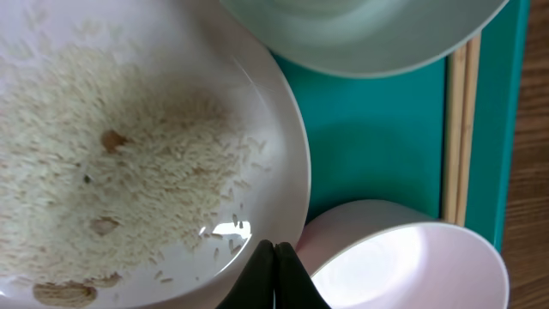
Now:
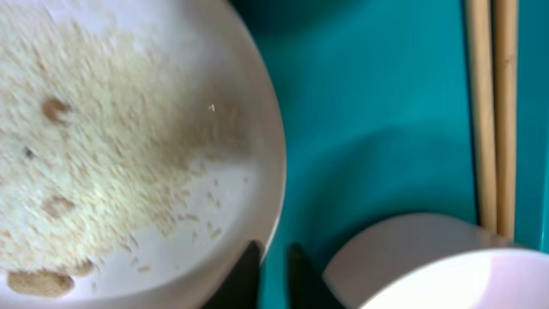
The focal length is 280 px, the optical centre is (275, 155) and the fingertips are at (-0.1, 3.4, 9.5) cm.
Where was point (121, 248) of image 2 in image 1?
[148, 262]
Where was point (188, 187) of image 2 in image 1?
[216, 209]
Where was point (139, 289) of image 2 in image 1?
[159, 299]
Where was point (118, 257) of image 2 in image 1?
[144, 270]
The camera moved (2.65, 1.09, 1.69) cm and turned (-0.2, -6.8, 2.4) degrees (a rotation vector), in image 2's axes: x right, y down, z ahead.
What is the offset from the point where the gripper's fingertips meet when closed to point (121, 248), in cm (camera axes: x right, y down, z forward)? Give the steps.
Same point in image 1: (148, 262)
Lens distortion: small
Without the rotation = (148, 262) rotated by (0.2, 6.8, -2.4) degrees = (191, 261)
Shift in x = 191 − 121 = 70 px
Pixels from centre = 191 − 275 = -84 px
Depth = (focal length × move right − pixels from centre × move ahead) ÷ shift = (280 × 2.65 − (-84) × 1.69) ÷ 70 = (742 − (-141.96)) ÷ 70 = 883.96 ÷ 70 = 12.6 cm
Right of the camera = (x − centre x) × depth ÷ focal length = (121 − 275) × 12.6 ÷ 280 = -6.9 cm
Down from the camera = (y − centre y) × depth ÷ focal length = (248 − 155) × 12.6 ÷ 280 = 4.2 cm
From the fingertips = (right, down, depth) − fingertips = (-6.9, 4.2, 12.6) − (-0.1, 3.4, 9.5) = (-6.8, 0.8, 3.1) cm
Is that point where the fingertips would close? no
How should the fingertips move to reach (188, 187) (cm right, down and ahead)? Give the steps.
Same point in image 1: (216, 209)
Lens distortion: small
Without the rotation = (216, 209) rotated by (0.2, 6.8, -2.4) degrees = (252, 209)
Shift in x = 252 − 188 = 64 px
Pixels from centre = 252 − 275 = -23 px
Depth = (focal length × move right − pixels from centre × move ahead) ÷ shift = (280 × 2.65 − (-23) × 1.69) ÷ 64 = (742 − (-38.87)) ÷ 64 = 780.87 ÷ 64 = 12.2 cm
Right of the camera = (x − centre x) × depth ÷ focal length = (188 − 275) × 12.2 ÷ 280 = -3.8 cm
Down from the camera = (y − centre y) × depth ÷ focal length = (187 − 155) × 12.2 ÷ 280 = 1.4 cm
From the fingertips = (right, down, depth) − fingertips = (-3.8, 1.4, 12.2) − (-0.1, 3.4, 9.5) = (-3.7, -2.0, 2.7) cm
Is that point where the fingertips would close? no
